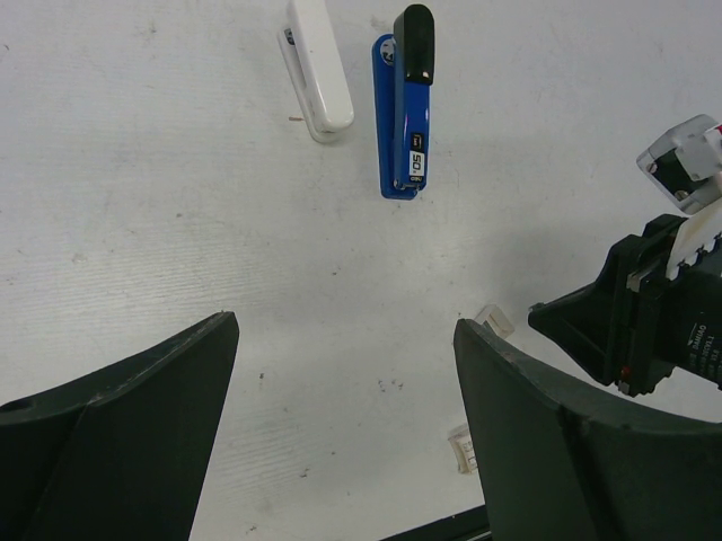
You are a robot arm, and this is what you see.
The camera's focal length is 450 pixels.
The z-distance from the camera to pixel (27, 45) is 30.4 cm.
From the viewpoint of this photo, the staples at pixel (317, 79) is 33.1 cm away.
The depth of the blue stapler at pixel (406, 123) is 35.1 cm.
Looking at pixel (686, 177) and pixel (60, 85), the one further back is pixel (60, 85).
Between pixel (679, 357) and the staples at pixel (317, 79), the distance is 29.7 cm.
Depth-wise, of pixel (679, 357) and pixel (461, 170), the nearer is pixel (679, 357).
Pixel (363, 153) sits 38.3 cm from the camera.
In this image, the depth of pixel (396, 329) is roughly 37.2 cm.
